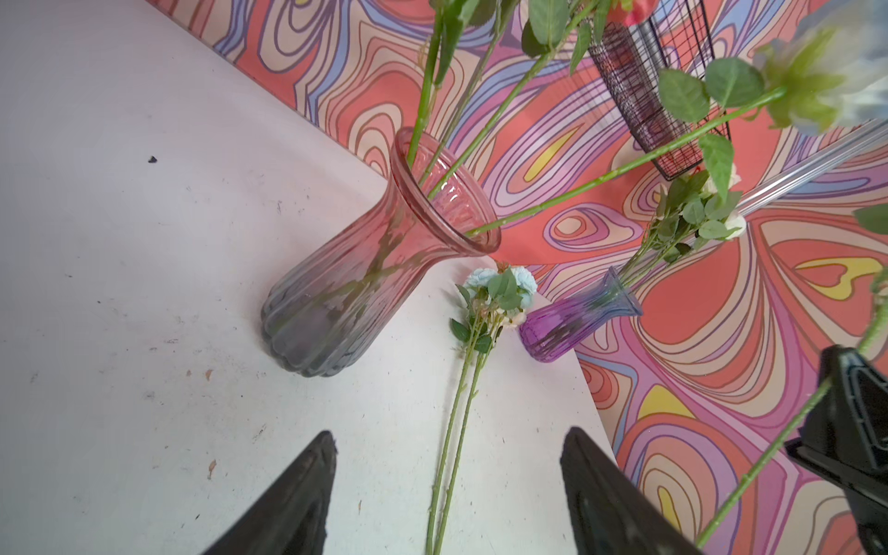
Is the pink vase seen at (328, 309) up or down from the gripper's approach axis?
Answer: It's down.
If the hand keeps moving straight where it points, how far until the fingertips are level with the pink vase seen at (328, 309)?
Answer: Estimated 14.7 cm.
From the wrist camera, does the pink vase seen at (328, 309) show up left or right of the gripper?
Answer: The answer is left.
